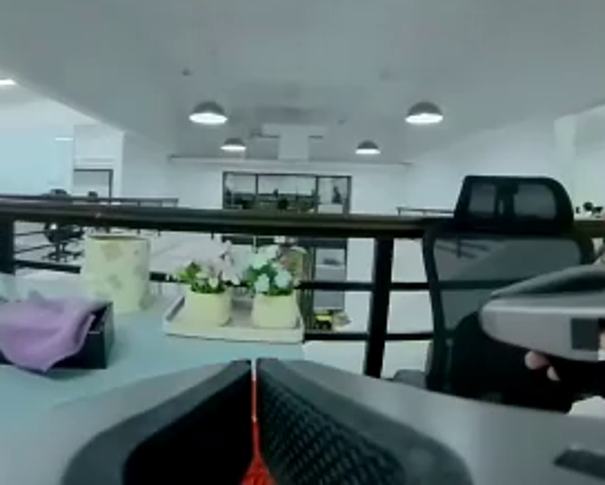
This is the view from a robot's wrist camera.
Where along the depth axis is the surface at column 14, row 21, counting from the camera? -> About 1.822 meters.
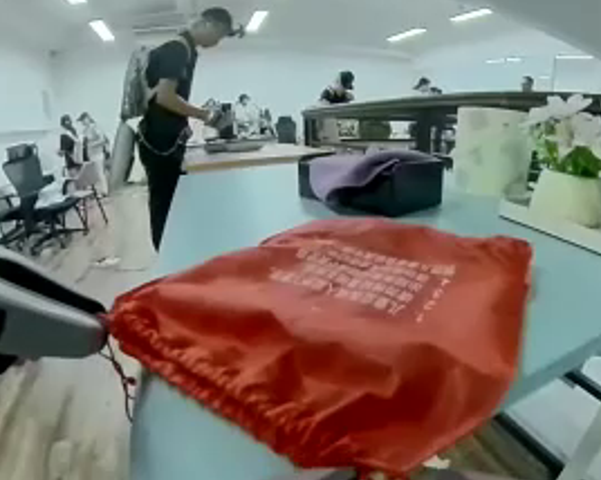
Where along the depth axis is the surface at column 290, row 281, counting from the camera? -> About 0.278 meters.
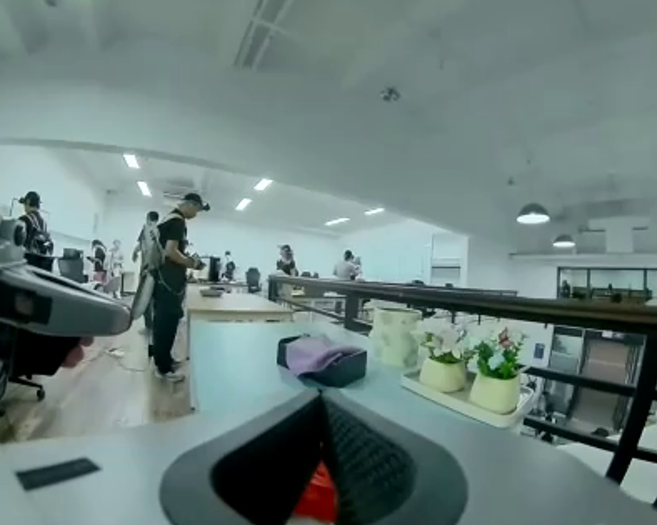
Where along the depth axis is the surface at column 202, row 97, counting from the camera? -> About 2.214 meters.
